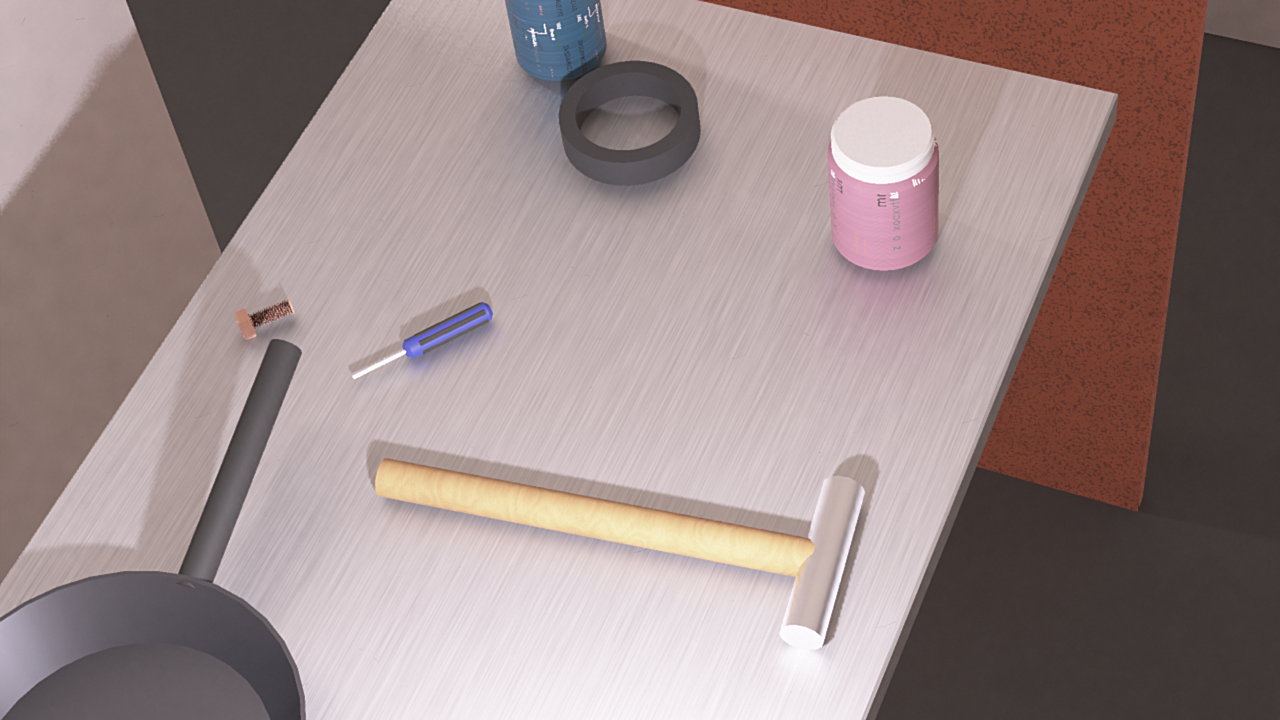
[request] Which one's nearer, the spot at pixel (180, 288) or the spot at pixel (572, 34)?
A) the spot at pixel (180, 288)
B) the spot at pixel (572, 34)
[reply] B
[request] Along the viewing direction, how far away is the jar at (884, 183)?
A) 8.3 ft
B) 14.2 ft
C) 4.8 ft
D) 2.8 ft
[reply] C
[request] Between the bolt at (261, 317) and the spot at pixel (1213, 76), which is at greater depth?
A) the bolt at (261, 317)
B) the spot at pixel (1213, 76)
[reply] B
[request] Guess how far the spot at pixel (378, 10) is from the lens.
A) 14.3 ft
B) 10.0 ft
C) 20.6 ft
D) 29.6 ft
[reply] B
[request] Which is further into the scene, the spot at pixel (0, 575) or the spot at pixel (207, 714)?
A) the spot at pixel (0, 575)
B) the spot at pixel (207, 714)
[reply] A
